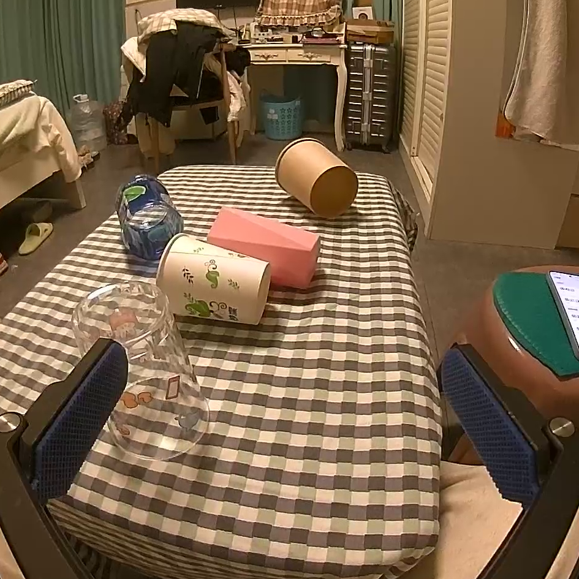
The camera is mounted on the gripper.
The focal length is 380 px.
Turn the picture upside down. Is the white paper cup @ [206, 280] now to the right or left of the brown paper cup @ [312, 173]?
[a] left
[b] right
[b]
If you rotated the image a full 360 degrees, which side of the brown paper cup @ [312, 173] would the white paper cup @ [206, 280] be on, left or right?
[a] left
[b] right
[a]
To get the brown paper cup @ [312, 173] sharp after focusing on the white paper cup @ [206, 280], would the focus have to move farther out?
[a] yes
[b] no
[a]
